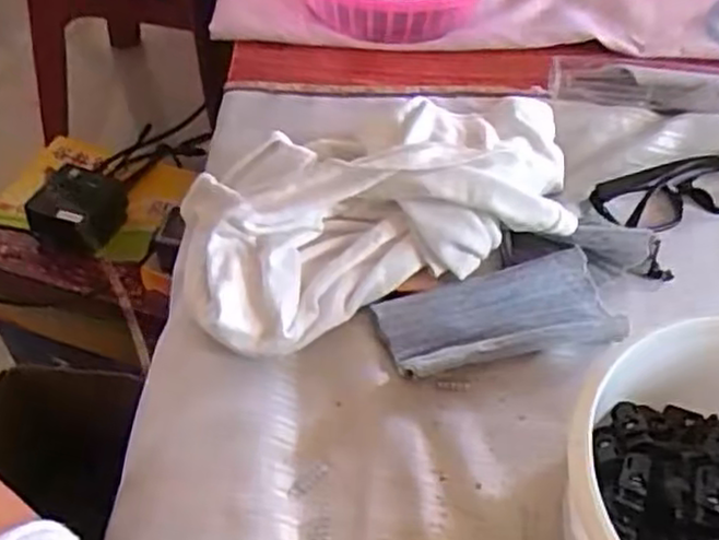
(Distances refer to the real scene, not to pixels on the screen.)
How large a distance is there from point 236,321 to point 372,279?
0.264 feet

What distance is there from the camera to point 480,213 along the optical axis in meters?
0.418

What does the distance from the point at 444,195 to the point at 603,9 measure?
13.87 inches

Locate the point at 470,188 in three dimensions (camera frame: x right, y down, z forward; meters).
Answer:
(0.061, -0.045, 0.418)

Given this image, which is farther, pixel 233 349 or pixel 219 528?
pixel 233 349

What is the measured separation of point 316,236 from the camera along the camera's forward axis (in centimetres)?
44.0

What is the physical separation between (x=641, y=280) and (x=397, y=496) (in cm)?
20.6

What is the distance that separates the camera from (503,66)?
0.619m

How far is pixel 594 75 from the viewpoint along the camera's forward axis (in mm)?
568

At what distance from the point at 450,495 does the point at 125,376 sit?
486 mm

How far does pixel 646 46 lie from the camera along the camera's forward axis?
0.616 m

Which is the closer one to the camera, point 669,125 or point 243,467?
point 243,467

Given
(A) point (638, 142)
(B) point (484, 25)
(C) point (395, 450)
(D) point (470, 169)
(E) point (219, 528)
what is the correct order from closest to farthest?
(E) point (219, 528) → (C) point (395, 450) → (D) point (470, 169) → (A) point (638, 142) → (B) point (484, 25)

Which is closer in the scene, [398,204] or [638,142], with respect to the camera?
[398,204]

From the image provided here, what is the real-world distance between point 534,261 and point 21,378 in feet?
1.910

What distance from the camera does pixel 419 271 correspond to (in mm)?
437

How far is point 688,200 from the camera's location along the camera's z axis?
0.503m

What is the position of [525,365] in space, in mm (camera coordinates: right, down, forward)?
(91, 52, 418)

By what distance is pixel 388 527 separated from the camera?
35.8cm

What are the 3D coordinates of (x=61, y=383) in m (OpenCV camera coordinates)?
(-0.305, 0.116, 0.779)

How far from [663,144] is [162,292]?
0.509 meters

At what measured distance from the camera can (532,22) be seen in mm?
649

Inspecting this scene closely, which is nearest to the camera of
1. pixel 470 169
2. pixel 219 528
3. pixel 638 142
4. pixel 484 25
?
pixel 219 528
